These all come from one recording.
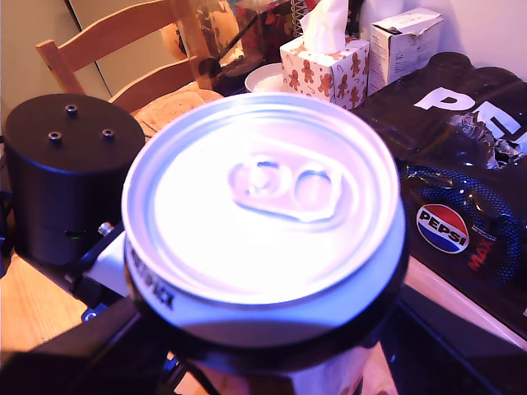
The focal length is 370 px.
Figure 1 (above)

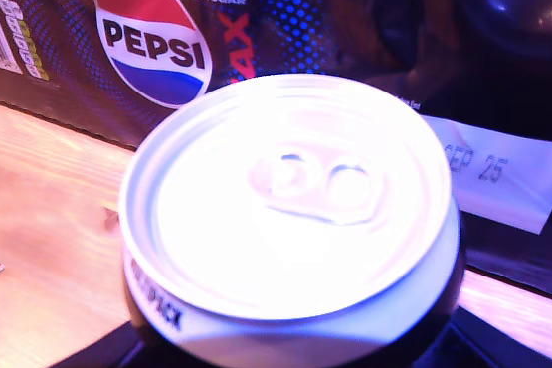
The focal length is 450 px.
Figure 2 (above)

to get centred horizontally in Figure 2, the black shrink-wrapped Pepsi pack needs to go left.
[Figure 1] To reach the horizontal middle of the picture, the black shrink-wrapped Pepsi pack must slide left.
